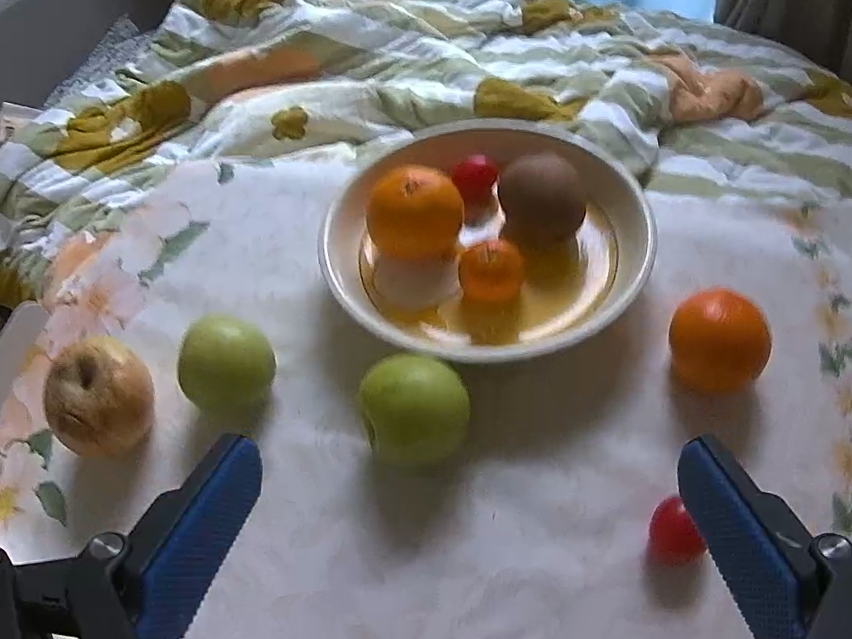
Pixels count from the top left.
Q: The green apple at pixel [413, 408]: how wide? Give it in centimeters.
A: approx. 4.9 centimeters
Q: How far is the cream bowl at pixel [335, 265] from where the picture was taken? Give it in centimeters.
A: approx. 28.1 centimeters
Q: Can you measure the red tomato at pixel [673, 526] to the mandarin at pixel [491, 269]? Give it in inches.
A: approx. 6.2 inches
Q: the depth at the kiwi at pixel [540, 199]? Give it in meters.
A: approx. 0.288 meters
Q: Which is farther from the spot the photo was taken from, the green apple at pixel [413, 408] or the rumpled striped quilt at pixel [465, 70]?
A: the rumpled striped quilt
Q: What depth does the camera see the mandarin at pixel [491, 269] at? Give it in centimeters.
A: approx. 26.4 centimeters
